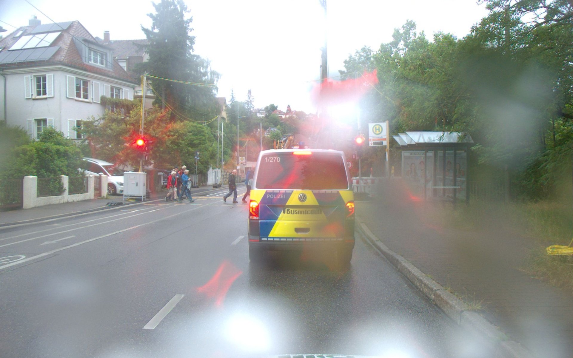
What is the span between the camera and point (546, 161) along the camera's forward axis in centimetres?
1683

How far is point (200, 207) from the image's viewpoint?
2031cm

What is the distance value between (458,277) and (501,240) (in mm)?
4550

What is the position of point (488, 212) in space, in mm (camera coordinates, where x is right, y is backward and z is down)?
(5410, -13227, 951)

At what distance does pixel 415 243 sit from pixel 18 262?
7.47m

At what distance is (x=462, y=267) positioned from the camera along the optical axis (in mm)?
7314

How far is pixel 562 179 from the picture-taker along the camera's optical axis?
1625 centimetres

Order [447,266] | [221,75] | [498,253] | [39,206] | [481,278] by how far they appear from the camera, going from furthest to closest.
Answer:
[221,75]
[39,206]
[498,253]
[447,266]
[481,278]

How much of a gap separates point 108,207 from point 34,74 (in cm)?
2070

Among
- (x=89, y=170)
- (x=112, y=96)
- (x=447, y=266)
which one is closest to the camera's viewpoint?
(x=447, y=266)

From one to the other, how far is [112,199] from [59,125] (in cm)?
1346

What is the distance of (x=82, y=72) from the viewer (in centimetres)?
3627

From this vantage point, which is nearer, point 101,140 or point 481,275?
point 481,275

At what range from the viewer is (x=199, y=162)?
145ft

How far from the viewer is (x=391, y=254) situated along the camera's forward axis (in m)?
8.92

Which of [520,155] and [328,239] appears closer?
[328,239]

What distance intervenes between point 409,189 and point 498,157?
3.66m

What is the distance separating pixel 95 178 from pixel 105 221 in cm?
926

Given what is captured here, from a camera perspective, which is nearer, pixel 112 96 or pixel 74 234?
pixel 74 234

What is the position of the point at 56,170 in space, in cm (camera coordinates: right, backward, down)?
(-979, -2014, -22)

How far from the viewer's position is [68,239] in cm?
1074

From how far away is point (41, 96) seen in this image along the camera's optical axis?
35.3 m

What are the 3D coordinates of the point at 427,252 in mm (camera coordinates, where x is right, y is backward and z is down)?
(2490, -8811, 1329)
